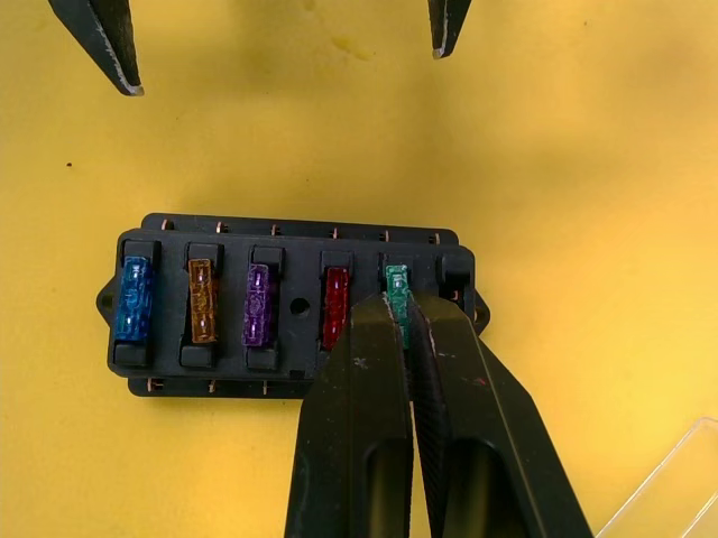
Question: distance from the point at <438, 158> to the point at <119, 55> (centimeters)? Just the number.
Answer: 9.6

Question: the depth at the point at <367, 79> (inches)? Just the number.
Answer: 5.9

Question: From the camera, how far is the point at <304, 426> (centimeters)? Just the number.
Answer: 6.0

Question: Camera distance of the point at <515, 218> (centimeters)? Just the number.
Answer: 14.9

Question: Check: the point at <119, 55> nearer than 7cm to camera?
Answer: no

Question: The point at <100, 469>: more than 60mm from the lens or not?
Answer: yes

